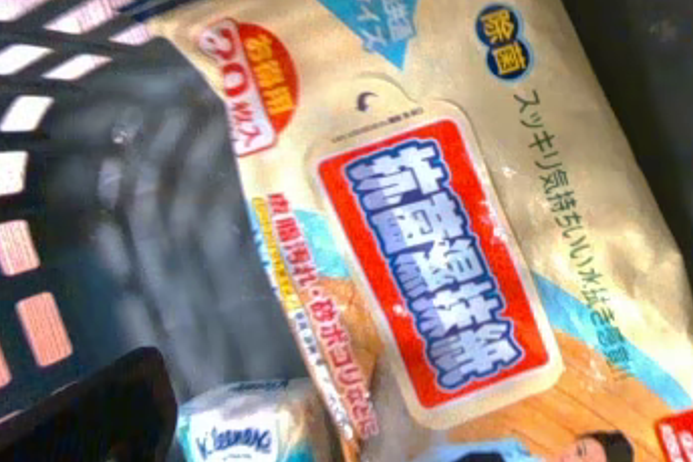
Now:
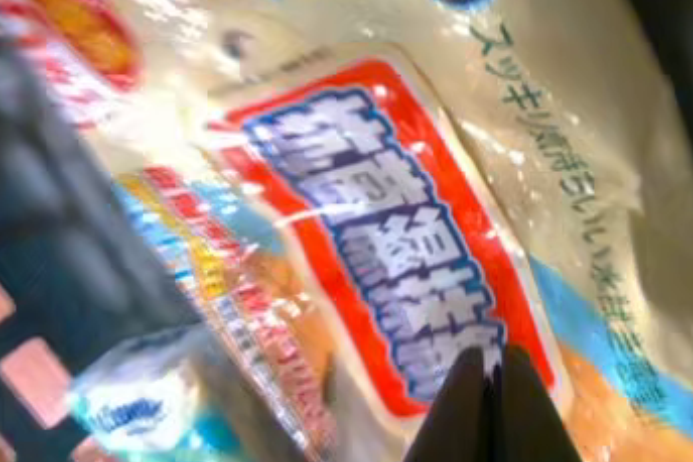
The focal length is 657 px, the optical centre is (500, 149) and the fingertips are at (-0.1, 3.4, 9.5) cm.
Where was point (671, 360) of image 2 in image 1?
[635, 332]
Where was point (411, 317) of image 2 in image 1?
[444, 320]
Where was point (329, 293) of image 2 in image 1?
[382, 305]
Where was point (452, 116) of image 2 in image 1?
[489, 163]
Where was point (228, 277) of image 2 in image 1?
[305, 294]
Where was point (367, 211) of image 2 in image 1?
[417, 242]
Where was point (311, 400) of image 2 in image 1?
[358, 397]
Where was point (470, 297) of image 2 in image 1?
[487, 303]
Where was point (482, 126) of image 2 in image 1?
[509, 167]
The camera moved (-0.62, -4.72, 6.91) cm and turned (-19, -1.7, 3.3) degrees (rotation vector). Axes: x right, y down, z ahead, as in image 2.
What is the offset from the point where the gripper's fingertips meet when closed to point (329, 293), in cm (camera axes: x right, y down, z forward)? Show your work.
In image 1: (382, 305)
Lens distortion: small
Without the rotation = (382, 305) rotated by (19, 1.7, -3.3) degrees = (407, 90)
Disparity in y = 90 - 293 = -203 px
Pixels from centre = 90 - 149 = -59 px
Depth = (focal length * move down - pixels from centre * move ahead) / disparity = (657 * (-4.72) - (-59) * 6.91) / (-203) = (-3101.04 - (-407.69)) / (-203) = -2693.35 / (-203) = 13.3 cm
Right of the camera = (x - centre x) * depth / focal length = (329 - 500) * 13.3 / 657 = -3.5 cm
Down from the camera = (y - centre y) * depth / focal length = (293 - 149) * 13.3 / 657 = 2.9 cm
Offset = (right, down, depth) - fingertips = (-3.5, 2.9, 13.3) - (-0.1, 3.4, 9.5) = (-3.4, -0.5, 3.8) cm
If I closed now, would that point be between the fingertips? no
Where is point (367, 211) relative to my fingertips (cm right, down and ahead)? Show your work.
In image 1: (417, 242)
Lens distortion: small
Without the rotation = (417, 242) rotated by (19, 1.7, -3.3) degrees = (436, 26)
Disparity in y = 26 - 211 = -185 px
Pixels from centre = 26 - 149 = -123 px
Depth = (focal length * move down - pixels from centre * move ahead) / disparity = (657 * (-4.72) - (-123) * 6.91) / (-185) = (-3101.04 - (-849.93)) / (-185) = -2251.11 / (-185) = 12.2 cm
Right of the camera = (x - centre x) * depth / focal length = (367 - 500) * 12.2 / 657 = -2.5 cm
Down from the camera = (y - centre y) * depth / focal length = (211 - 149) * 12.2 / 657 = 1.2 cm
Offset = (right, down, depth) - fingertips = (-2.5, 1.2, 12.2) - (-0.1, 3.4, 9.5) = (-2.4, -2.2, 2.7) cm
If I closed now, would that point be between the fingertips? no
